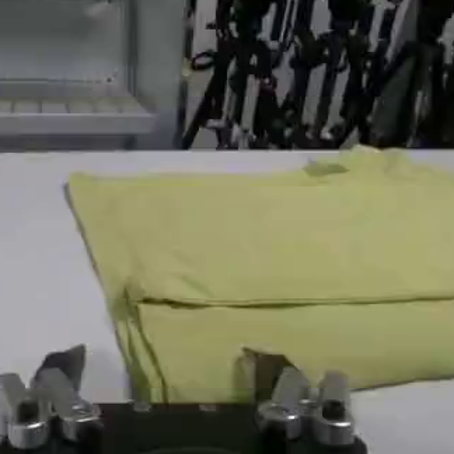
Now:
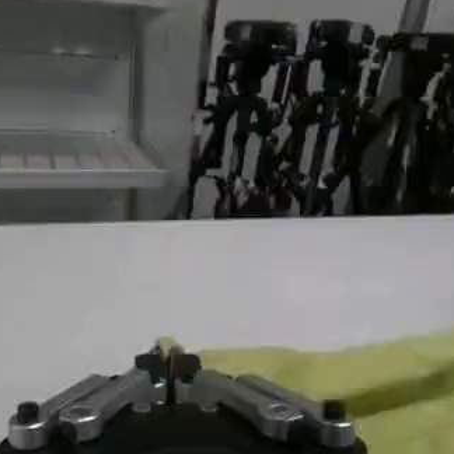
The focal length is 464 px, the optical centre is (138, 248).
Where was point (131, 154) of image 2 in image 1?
[124, 101]
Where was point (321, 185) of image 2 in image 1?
[327, 135]
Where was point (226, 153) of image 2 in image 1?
[226, 101]
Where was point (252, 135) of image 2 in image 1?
[251, 78]
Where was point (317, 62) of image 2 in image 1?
[323, 1]
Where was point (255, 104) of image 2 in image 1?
[256, 47]
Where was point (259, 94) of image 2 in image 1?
[260, 35]
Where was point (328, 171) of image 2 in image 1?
[335, 121]
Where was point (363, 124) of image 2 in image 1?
[375, 70]
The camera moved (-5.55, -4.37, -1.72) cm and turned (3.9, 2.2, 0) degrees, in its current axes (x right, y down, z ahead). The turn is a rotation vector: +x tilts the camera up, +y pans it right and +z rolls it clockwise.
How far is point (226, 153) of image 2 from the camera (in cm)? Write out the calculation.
Match in image 1: (226, 101)
Lens distortion: small
With the camera's turn undone = (226, 101) rotated by (-3.9, -2.2, 0) degrees = (206, 136)
Shift in x = 206 − 226 = -20 px
Pixels from centre = 206 − 138 = 68 px
Depth = (focal length × move right − pixels from centre × move ahead) / shift = (464 × (-5.55) − 68 × (-1.72)) / (-20) = (-2575.2 − (-116.96)) / (-20) = -2458.24 / (-20) = 122.9 cm
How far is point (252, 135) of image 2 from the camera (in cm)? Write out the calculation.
Match in image 1: (251, 78)
Lens distortion: small
With the camera's turn undone = (251, 78) rotated by (-3.9, -2.2, 0) degrees = (230, 114)
Shift in x = 230 − 252 = -22 px
Pixels from centre = 230 − 138 = 92 px
Depth = (focal length × move right − pixels from centre × move ahead) / shift = (464 × (-5.55) − 92 × (-1.72)) / (-22) = (-2575.2 − (-158.24)) / (-22) = -2416.96 / (-22) = 109.9 cm
